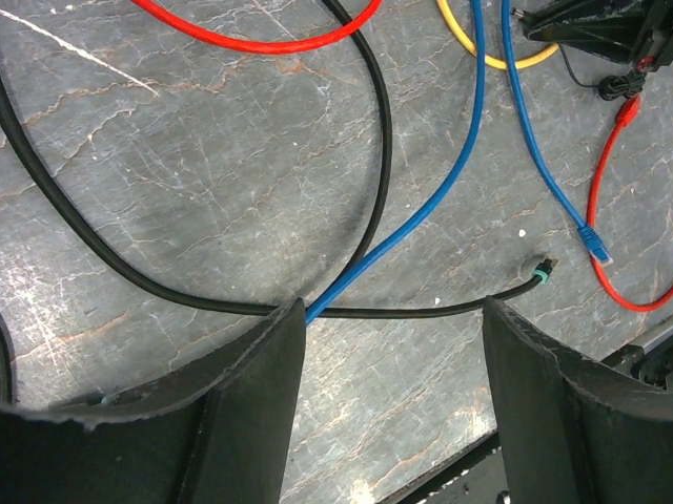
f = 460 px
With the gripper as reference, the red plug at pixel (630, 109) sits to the right.
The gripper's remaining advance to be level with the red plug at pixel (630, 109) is thirty centimetres.
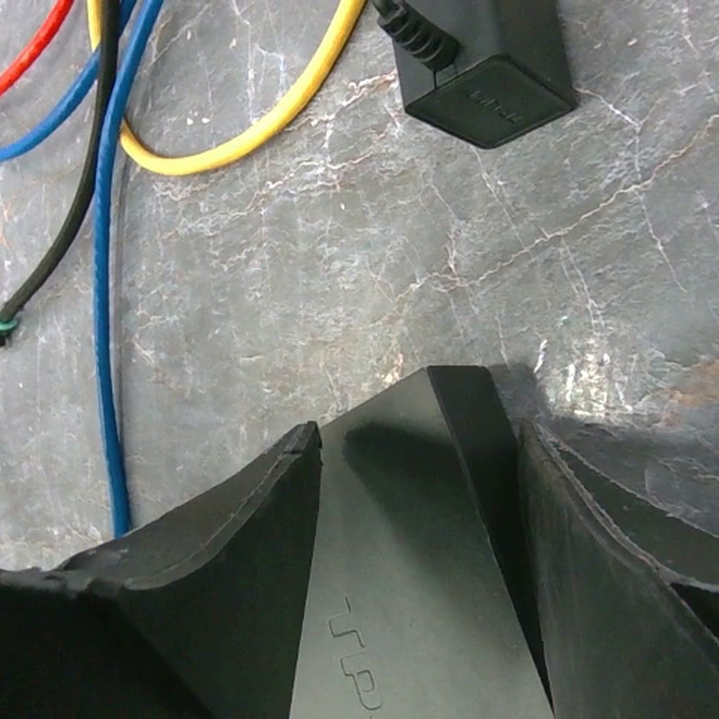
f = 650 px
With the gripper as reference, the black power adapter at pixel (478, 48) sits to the right.
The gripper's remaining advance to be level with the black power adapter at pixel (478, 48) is four centimetres.
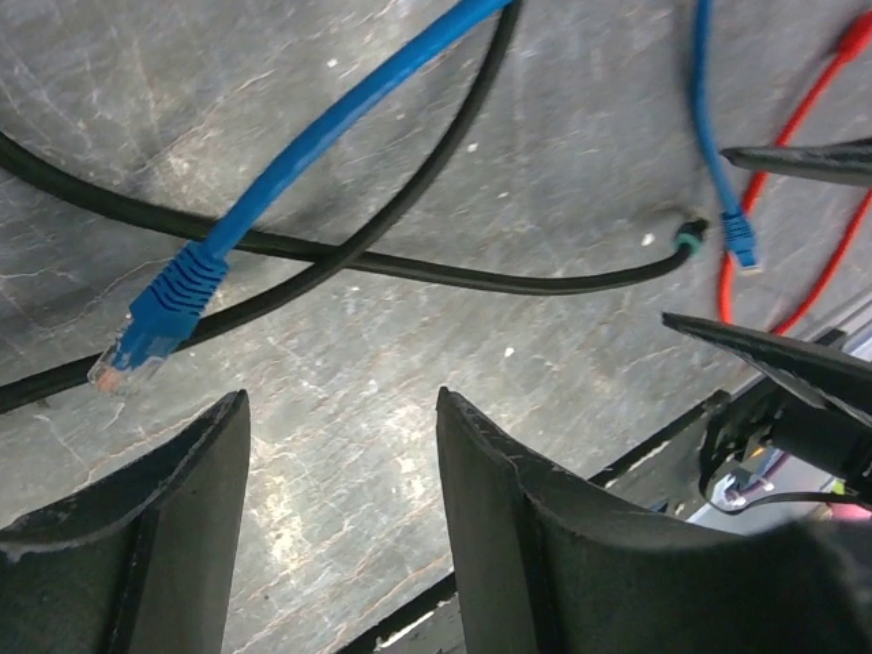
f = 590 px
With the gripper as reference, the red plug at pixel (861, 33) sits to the right.
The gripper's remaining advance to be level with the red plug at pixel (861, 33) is twenty-four centimetres.
